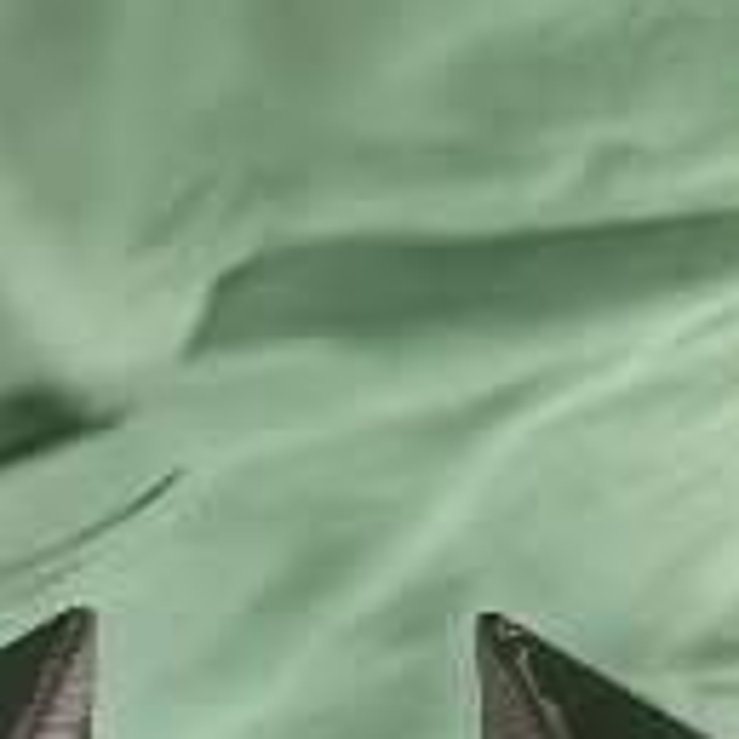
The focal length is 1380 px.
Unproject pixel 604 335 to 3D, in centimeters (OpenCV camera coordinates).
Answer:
(4.7, -0.7, 28.1)

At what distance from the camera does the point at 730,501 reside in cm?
35.6

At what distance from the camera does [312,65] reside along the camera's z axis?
20.1cm

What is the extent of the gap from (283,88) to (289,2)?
1.5 cm

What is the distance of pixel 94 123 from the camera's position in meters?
0.193

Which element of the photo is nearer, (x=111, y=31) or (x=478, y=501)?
(x=111, y=31)

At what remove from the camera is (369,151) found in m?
0.218

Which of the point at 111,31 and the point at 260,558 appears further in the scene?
the point at 260,558

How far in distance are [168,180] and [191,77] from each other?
0.76 inches

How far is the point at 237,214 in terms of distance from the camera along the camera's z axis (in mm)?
219

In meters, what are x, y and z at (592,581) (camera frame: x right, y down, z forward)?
(0.059, 0.056, 0.361)

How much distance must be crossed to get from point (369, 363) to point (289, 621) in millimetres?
87

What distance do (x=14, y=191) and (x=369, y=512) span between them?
0.127 metres

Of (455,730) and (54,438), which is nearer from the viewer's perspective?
(54,438)

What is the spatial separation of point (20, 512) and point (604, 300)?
0.120 meters

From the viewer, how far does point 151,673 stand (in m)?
0.316

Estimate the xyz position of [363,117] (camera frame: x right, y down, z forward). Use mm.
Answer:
(-1, -38, 212)

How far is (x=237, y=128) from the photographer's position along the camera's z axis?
20.5cm

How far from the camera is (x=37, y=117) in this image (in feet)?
0.621

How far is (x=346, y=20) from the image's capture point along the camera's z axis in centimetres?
19.6

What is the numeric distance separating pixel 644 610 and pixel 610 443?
8.9 cm
